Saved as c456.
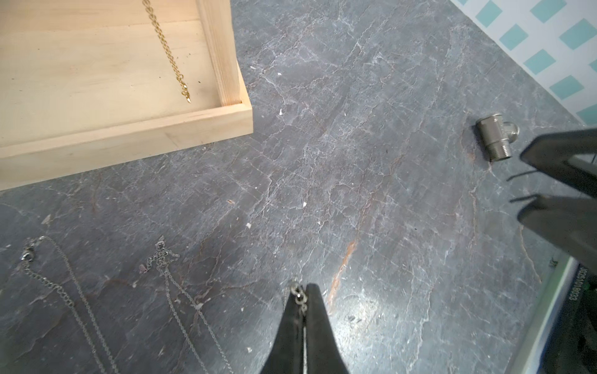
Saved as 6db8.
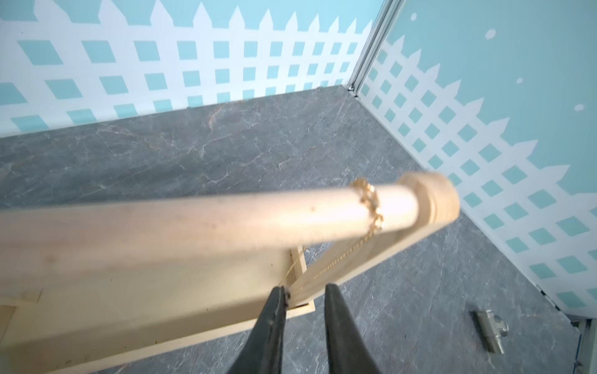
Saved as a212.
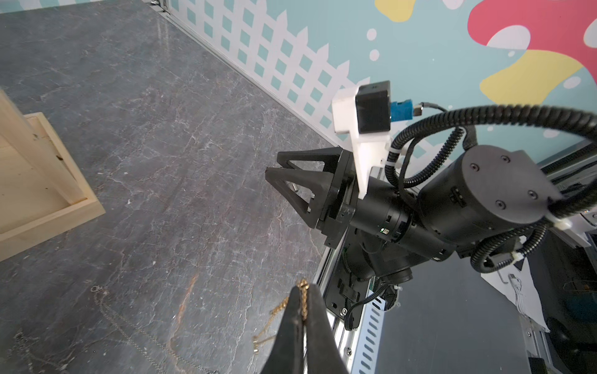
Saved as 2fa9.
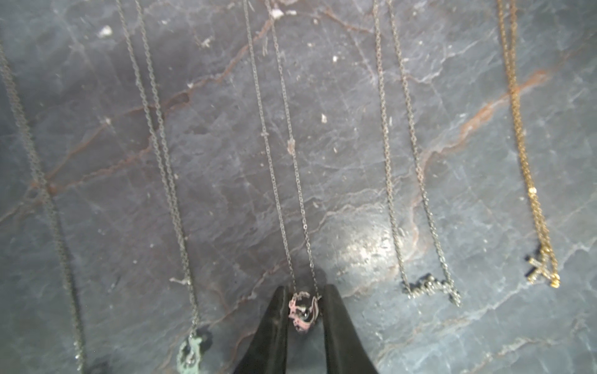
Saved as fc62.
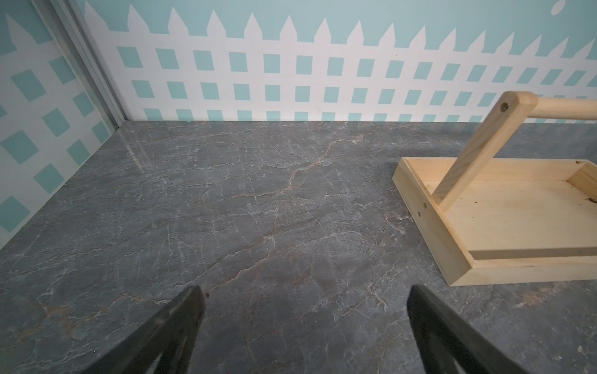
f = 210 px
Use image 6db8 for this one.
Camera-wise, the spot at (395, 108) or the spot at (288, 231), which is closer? spot at (288, 231)
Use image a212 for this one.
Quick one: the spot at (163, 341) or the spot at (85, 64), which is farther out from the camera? spot at (85, 64)
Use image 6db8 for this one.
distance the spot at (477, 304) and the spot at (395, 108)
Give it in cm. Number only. 47.5
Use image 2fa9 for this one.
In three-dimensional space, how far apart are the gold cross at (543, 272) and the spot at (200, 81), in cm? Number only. 18.8
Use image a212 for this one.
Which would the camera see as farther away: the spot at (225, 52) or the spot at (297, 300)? spot at (225, 52)
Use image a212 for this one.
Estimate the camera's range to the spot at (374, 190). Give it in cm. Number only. 20.9
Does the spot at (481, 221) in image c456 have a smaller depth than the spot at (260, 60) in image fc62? Yes.
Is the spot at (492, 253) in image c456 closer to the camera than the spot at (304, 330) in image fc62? No.
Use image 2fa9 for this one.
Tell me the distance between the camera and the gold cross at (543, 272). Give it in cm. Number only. 10.6
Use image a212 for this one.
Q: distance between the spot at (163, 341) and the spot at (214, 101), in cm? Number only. 41.1
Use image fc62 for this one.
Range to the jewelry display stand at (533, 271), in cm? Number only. 19.6
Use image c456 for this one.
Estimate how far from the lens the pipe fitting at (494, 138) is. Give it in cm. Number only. 24.9
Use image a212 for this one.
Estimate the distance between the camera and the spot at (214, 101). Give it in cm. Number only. 46.8
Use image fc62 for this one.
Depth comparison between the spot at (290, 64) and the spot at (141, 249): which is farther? spot at (290, 64)
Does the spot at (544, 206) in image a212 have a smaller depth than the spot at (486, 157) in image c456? Yes.
